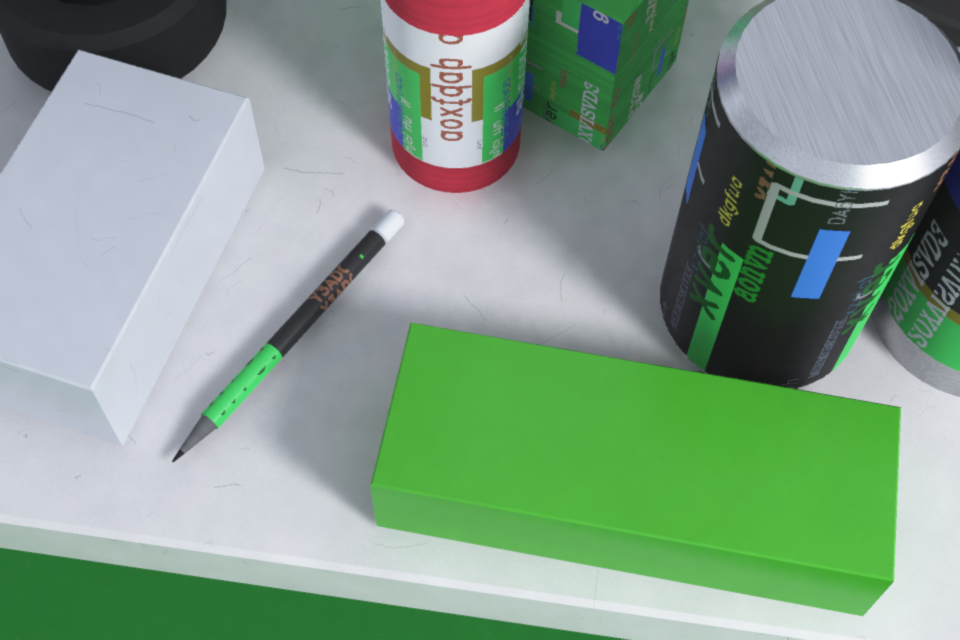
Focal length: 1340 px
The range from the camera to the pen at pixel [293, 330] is 43.5 centimeters.
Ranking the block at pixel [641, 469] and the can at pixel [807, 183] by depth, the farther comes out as the block.
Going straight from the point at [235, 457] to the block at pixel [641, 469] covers 12.8 centimeters.
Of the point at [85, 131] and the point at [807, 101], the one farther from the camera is the point at [85, 131].
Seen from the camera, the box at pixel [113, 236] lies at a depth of 41.1 centimeters.
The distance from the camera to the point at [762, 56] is 34.4 centimeters.
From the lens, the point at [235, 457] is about 42.0 centimeters away.
